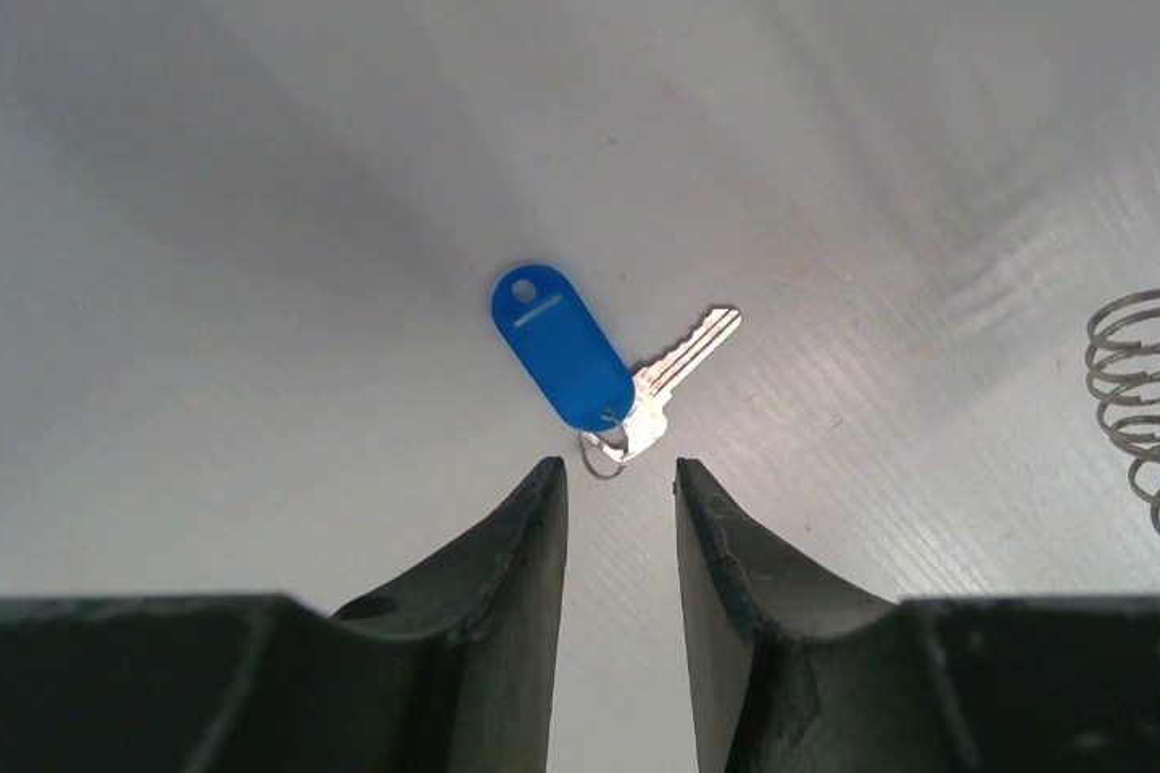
Q1. Which side of the silver coil at x=1128, y=361, left or right in the camera view, faces away from the small key at x=659, y=374?
A1. right

Q2. A person stands across from the camera looking straight at it. To that person, is the blue tag at x=555, y=337 on the left or right side of the silver coil at x=1128, y=361?
A2. right

